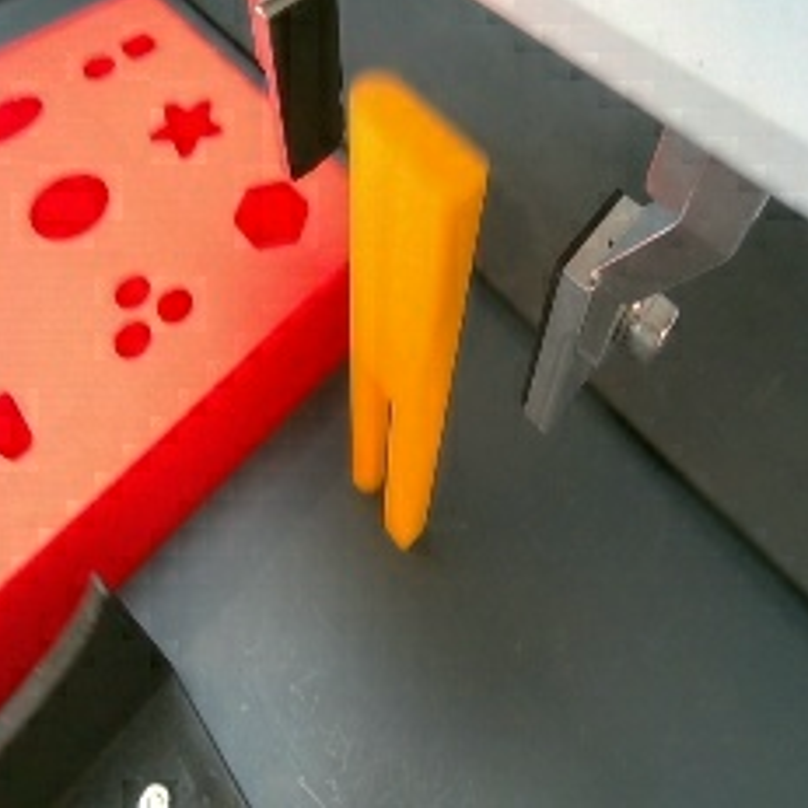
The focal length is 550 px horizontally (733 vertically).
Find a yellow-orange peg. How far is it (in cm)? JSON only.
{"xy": [417, 183], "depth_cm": 12.5}
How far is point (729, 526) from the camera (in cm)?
24.7
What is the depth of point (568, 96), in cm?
27.8
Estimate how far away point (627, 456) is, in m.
0.27
